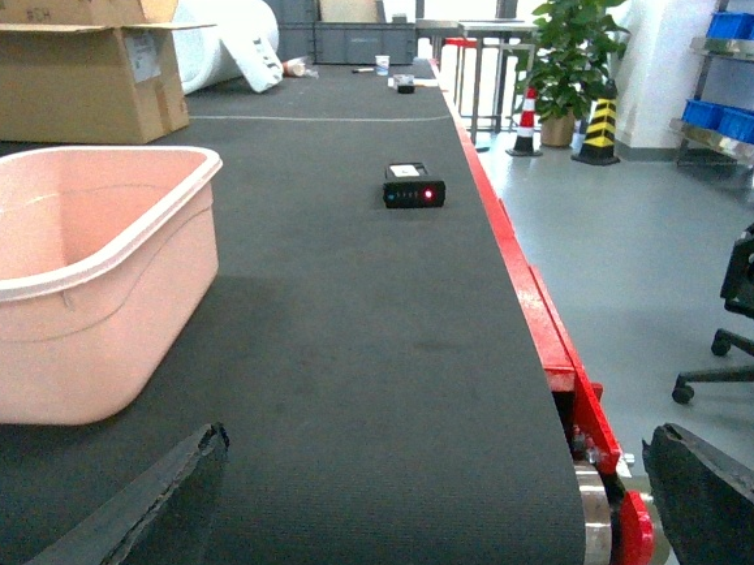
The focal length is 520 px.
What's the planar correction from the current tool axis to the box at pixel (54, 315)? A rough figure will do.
9 inches left and 4 inches down

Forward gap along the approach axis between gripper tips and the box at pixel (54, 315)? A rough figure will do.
approx. 8 inches

